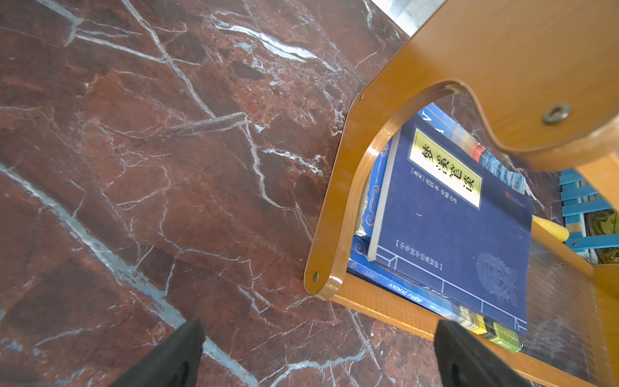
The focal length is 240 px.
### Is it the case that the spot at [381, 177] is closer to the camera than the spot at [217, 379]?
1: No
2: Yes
1

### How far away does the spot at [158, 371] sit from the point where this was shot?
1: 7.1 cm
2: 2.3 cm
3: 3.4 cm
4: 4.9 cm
1

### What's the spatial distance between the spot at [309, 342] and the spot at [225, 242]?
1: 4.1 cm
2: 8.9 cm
2

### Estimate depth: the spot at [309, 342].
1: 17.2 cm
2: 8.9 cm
1

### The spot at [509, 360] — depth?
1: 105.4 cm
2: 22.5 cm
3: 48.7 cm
2

